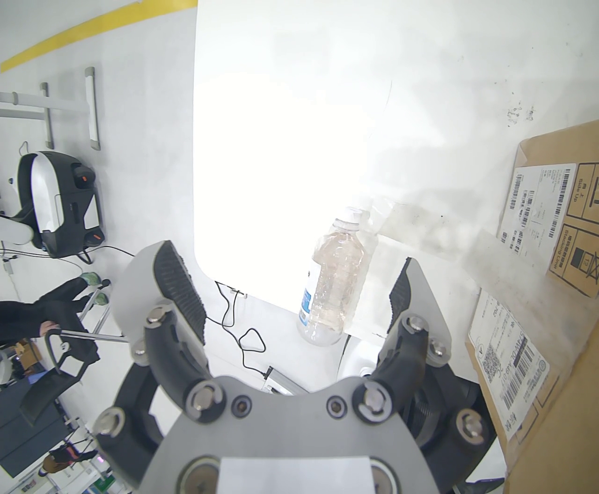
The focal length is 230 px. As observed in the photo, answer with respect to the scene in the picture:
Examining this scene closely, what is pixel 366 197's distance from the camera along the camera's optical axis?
275 millimetres

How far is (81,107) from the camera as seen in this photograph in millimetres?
1263

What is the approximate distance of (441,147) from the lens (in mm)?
231

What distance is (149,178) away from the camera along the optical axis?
125.9 centimetres

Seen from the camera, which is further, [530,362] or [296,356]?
[296,356]

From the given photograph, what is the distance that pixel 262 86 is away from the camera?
28.7cm

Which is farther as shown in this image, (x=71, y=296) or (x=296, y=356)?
(x=71, y=296)

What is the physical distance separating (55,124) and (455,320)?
8.207ft

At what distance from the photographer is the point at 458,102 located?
0.213 meters

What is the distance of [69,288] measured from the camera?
157.0 cm

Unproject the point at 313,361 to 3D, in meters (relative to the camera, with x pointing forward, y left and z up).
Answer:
(1.152, -0.115, -0.584)

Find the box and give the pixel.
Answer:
(551, 223)

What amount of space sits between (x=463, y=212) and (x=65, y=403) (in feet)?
19.596

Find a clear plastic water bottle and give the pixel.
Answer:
(334, 289)

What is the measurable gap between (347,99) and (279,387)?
1335 millimetres

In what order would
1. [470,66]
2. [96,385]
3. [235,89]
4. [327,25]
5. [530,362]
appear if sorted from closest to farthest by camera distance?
1. [530,362]
2. [470,66]
3. [327,25]
4. [235,89]
5. [96,385]

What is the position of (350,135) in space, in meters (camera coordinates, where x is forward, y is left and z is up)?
(0.262, -0.070, 0.135)

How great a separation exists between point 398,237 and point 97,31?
77.60 inches

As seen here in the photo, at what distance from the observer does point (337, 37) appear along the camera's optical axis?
23.8cm
